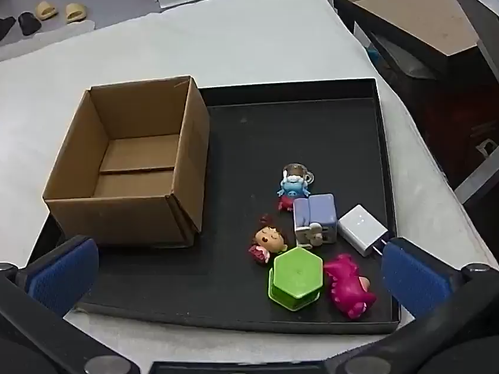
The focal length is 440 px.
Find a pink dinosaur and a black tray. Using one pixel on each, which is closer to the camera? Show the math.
Pink dinosaur: pixel (350, 285), depth ≈ 39.0 cm
Black tray: pixel (285, 122), depth ≈ 60.6 cm
Depths: 39.0 < 60.6
Closer to the camera: pink dinosaur
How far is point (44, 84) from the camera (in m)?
0.82
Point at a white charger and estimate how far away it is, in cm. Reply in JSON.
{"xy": [362, 226], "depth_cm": 44.8}
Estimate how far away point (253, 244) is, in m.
0.47
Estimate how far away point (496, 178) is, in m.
0.76
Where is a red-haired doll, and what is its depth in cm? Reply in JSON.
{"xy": [267, 241], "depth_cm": 44.5}
